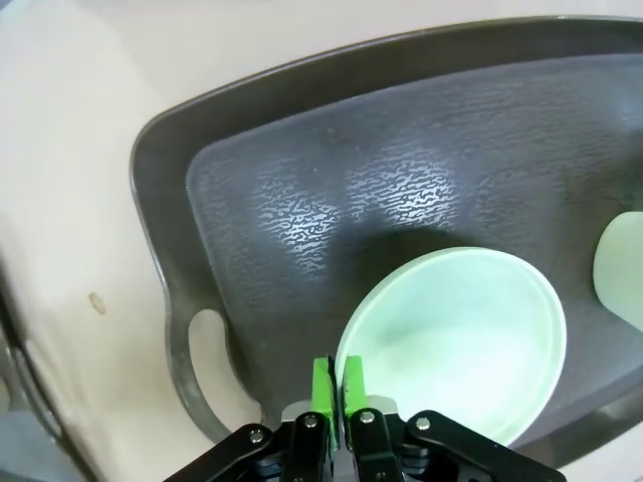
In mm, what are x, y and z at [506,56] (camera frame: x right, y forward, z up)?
(105, 162, 106)

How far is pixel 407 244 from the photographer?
18.3 cm

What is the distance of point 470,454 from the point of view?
3.10 inches

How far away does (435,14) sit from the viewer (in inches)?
6.27

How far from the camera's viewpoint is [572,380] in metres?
0.210

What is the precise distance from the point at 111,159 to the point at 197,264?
0.075 metres

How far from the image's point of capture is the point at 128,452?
0.212 m

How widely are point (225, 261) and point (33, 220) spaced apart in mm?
127

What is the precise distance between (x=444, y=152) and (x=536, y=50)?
0.293 feet

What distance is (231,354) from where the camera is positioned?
0.626 ft

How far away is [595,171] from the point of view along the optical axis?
0.178 m

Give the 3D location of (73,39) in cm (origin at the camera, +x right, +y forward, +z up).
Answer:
(-14.0, 15.3, 12.1)

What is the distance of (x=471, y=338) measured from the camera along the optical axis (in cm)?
16.3

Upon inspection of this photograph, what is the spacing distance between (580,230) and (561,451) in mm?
181

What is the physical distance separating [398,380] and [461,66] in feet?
0.531

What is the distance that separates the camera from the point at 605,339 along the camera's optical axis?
204 millimetres

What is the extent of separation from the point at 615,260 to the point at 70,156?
0.326 meters

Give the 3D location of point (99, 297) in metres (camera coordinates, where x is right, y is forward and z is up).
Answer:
(-0.126, 0.186, -0.029)
